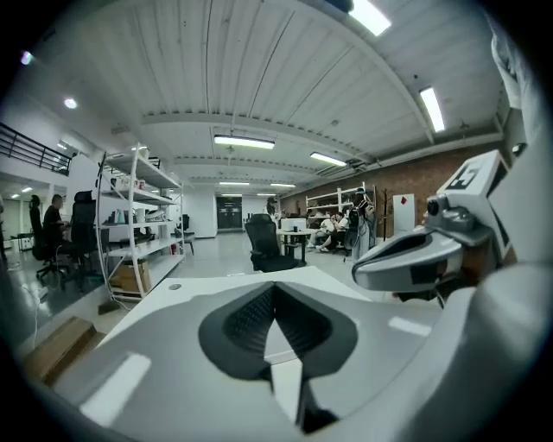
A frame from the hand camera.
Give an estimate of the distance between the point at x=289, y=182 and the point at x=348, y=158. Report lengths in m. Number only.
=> 2.247
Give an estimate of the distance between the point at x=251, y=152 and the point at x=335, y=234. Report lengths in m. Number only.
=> 2.761
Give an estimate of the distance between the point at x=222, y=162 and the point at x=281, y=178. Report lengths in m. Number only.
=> 2.323
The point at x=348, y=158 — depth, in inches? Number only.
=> 119.8
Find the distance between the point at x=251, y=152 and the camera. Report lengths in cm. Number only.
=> 288.4
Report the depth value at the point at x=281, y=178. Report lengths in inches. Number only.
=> 188.9
